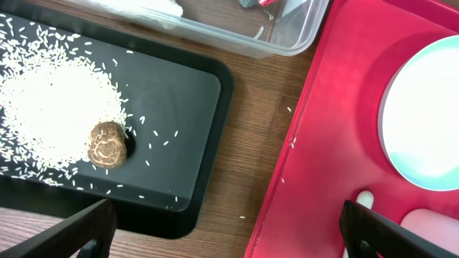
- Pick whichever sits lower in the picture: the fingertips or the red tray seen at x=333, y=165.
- In the picture, the fingertips appear lower than the red tray seen at x=333, y=165.
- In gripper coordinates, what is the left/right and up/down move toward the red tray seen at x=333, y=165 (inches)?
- It's 5.1 inches right and 3.7 inches down.
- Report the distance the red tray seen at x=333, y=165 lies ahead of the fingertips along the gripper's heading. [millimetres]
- That'd be 168 millimetres.
